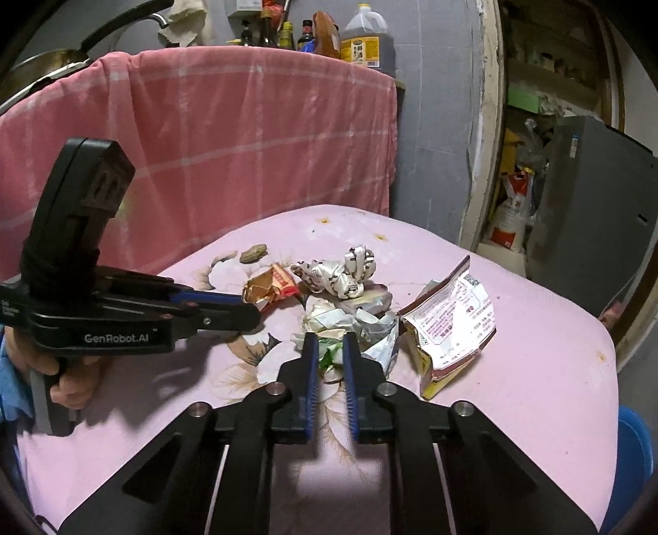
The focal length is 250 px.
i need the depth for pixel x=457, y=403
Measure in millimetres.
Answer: 67
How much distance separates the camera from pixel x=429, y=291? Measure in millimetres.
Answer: 149
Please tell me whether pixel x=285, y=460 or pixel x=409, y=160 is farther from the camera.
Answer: pixel x=409, y=160
